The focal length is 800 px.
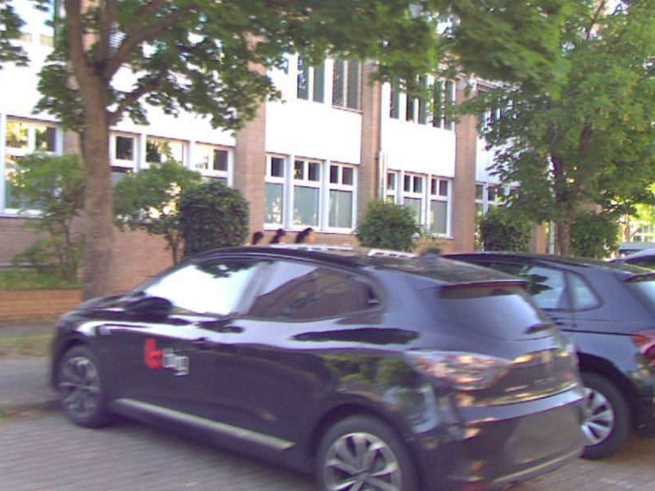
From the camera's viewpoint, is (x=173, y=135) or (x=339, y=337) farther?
(x=173, y=135)

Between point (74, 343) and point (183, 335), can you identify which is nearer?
point (183, 335)

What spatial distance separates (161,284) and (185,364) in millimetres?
669

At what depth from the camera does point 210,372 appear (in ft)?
16.2

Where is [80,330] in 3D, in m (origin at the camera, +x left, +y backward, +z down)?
(1.84, -5.79, 0.62)

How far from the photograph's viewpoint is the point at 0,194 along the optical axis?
16924 millimetres

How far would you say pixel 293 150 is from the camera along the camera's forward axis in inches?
947

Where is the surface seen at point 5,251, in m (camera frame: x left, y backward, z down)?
(7.12, -16.92, 0.11)

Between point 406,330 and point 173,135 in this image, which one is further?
point 173,135

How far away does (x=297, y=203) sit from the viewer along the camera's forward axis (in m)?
24.6

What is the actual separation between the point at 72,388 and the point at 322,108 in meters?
19.7

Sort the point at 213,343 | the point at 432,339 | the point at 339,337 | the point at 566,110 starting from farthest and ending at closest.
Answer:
the point at 566,110, the point at 213,343, the point at 339,337, the point at 432,339

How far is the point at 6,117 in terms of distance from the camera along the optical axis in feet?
56.1

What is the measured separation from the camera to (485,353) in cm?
419

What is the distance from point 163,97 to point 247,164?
967cm

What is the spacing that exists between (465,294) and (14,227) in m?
14.9

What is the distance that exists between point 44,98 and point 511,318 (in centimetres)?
907

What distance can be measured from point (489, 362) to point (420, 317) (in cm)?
40

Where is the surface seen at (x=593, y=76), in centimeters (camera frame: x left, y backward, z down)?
(-460, -1514, -285)

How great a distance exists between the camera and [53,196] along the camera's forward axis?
47.8ft

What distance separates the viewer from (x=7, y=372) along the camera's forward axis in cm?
709

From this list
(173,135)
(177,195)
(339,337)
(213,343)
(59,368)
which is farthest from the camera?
(173,135)

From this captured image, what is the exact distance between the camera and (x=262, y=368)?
471 centimetres
